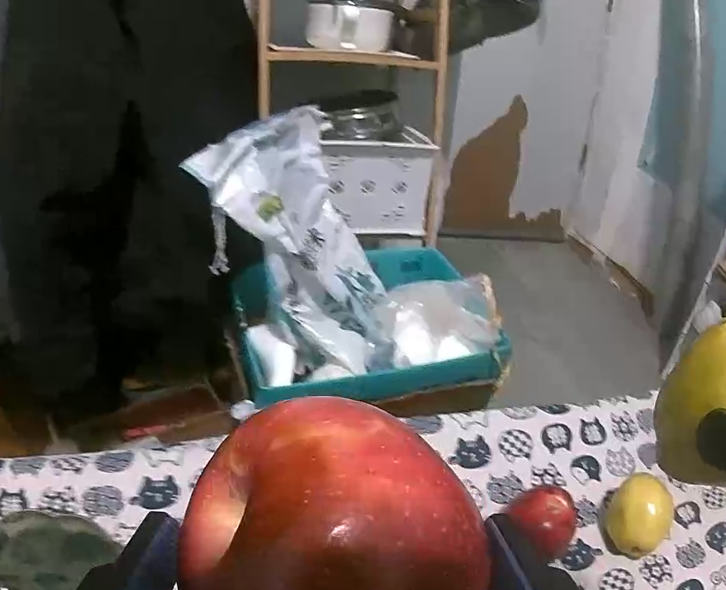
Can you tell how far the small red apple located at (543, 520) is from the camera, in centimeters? 34.6 cm
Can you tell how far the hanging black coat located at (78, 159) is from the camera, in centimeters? 45.4 cm
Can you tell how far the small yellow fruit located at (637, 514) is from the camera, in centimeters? 35.8 cm
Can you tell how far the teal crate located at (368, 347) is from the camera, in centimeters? 63.9 cm
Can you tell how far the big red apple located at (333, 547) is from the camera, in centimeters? 7.1 cm
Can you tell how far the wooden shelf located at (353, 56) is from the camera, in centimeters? 71.7 cm
